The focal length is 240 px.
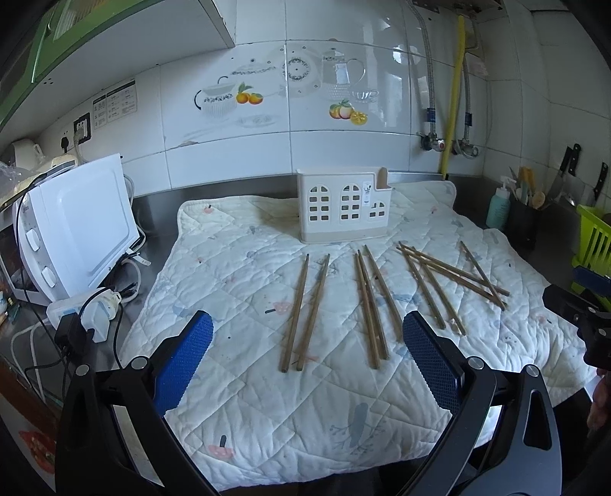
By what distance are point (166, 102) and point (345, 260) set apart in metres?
0.579

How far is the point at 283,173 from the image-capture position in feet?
1.890

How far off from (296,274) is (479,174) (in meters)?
0.726

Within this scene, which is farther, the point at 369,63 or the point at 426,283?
the point at 369,63

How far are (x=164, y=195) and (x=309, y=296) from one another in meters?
0.480

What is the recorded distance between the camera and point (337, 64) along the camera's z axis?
453 millimetres

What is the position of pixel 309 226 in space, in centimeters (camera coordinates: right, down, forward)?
(0.3, -4.0, 46.8)

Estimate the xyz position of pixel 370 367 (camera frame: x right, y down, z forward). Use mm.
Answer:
(67, 131, 224)

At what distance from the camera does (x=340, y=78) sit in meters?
0.472

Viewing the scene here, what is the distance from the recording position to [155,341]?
0.249 m

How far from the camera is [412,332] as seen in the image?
0.096 m

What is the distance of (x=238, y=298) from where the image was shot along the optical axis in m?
0.333

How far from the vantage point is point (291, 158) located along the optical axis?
56.1cm

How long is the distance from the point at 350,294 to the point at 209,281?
0.232 m

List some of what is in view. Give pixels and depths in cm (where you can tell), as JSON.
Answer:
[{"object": "white quilted cloth", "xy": [267, 412], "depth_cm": 18.3}, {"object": "cream utensil holder", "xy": [344, 208], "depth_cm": 45.3}, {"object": "white appliance", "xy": [73, 229]}, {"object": "plug", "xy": [96, 309]}]

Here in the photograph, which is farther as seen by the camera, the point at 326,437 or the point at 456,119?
the point at 456,119

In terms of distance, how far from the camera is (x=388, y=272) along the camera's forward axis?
379mm
